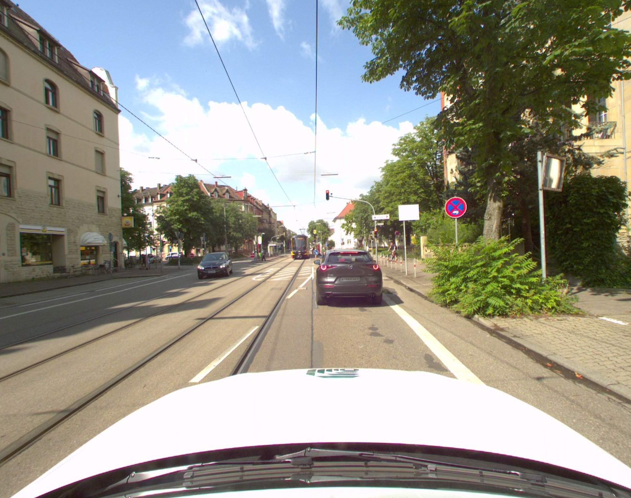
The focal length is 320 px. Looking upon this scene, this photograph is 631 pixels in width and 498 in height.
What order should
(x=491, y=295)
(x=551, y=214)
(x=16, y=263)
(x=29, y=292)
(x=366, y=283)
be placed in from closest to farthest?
(x=491, y=295) → (x=366, y=283) → (x=551, y=214) → (x=29, y=292) → (x=16, y=263)

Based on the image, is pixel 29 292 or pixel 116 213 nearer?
pixel 29 292

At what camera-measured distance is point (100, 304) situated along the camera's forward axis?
36.5 feet

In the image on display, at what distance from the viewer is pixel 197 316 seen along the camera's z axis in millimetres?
7737

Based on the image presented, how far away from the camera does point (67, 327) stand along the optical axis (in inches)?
293

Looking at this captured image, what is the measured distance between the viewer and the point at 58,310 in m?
10.4

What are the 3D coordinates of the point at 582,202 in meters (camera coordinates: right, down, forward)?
(7.33, -1.26, 8.51)

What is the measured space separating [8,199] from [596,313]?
28.0 metres

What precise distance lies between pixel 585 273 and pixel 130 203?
4291 cm

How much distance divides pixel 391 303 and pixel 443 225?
13.4 m

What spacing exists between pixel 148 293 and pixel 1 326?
5657 millimetres

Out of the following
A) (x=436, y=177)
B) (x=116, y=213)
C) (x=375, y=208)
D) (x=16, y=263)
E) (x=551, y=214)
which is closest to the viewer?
(x=551, y=214)

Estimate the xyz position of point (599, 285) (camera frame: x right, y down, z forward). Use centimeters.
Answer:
(804, 102, 877)

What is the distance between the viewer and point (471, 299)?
21.7 ft

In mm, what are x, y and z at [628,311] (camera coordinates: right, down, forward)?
(6065, 1197, 5992)

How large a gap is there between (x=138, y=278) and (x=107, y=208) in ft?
31.6

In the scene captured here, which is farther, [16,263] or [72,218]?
[72,218]

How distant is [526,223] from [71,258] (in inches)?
1163

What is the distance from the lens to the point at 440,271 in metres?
8.30

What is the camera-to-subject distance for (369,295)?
8691 millimetres

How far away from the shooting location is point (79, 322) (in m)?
7.78

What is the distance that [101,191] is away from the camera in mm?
29102

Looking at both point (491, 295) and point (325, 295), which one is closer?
point (491, 295)
